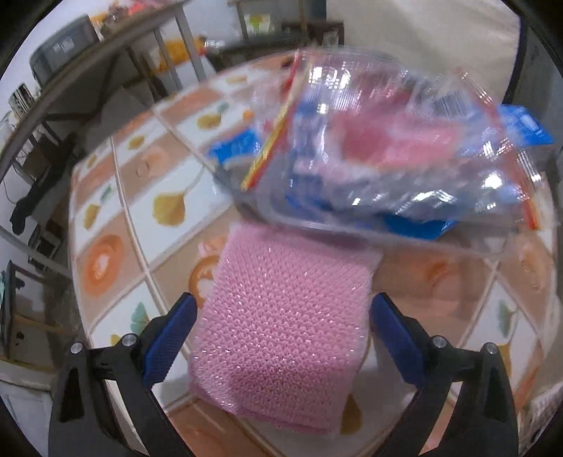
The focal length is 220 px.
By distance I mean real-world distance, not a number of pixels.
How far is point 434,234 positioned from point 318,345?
3.52 inches

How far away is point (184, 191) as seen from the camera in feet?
0.624

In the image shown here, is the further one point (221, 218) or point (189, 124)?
point (189, 124)

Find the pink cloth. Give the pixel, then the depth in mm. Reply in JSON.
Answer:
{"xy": [282, 330], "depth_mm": 110}

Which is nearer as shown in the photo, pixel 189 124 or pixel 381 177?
pixel 381 177

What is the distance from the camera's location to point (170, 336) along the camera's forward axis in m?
0.078

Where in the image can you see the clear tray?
[387, 158]

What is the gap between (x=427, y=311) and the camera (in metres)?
0.113

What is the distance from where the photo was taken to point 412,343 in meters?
0.066

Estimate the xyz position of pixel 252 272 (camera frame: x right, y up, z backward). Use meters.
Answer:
(-0.017, -0.021, -0.131)

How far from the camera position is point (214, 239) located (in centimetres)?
16.0

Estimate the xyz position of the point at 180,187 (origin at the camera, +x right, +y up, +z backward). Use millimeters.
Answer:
(-99, 51, -194)

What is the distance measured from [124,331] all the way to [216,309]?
0.093 meters

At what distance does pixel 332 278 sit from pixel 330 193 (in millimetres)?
49

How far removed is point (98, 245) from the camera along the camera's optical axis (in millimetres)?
177

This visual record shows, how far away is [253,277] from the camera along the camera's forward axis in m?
0.129

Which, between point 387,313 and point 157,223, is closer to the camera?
point 387,313

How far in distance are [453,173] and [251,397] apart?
15.9cm

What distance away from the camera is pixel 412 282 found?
12.4 cm
